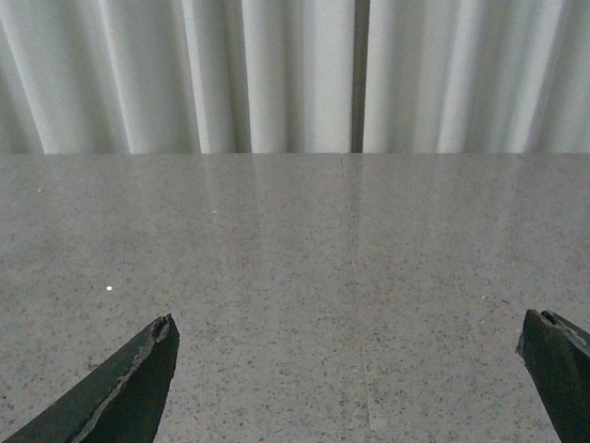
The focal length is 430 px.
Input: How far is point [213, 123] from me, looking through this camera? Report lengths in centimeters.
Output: 66.8 centimeters.
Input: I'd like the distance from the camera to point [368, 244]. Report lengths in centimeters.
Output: 43.0 centimeters.
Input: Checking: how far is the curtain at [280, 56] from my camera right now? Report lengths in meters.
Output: 0.622 meters.
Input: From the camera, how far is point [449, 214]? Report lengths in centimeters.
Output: 48.4 centimeters.
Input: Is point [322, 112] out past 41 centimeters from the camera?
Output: Yep.
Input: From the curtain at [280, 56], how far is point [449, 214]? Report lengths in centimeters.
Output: 33.5 centimeters.
